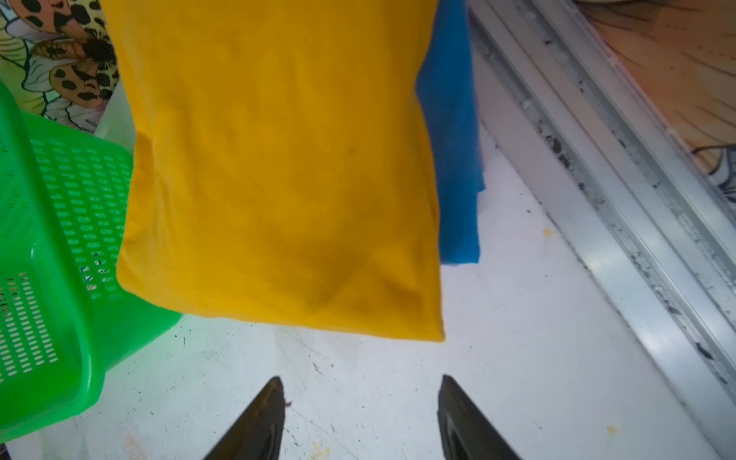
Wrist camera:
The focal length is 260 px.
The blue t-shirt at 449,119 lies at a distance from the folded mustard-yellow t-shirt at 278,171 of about 9 centimeters.
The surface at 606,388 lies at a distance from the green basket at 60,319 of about 64 centimeters.
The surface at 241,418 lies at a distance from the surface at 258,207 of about 8 centimeters.
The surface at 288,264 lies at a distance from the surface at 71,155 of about 24 centimeters.
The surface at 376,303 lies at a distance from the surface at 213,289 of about 9 centimeters.
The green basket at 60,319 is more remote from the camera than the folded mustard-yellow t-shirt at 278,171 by 27 centimeters.
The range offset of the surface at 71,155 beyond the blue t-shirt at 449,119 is 9 centimeters.
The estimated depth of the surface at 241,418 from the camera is 7 centimeters.
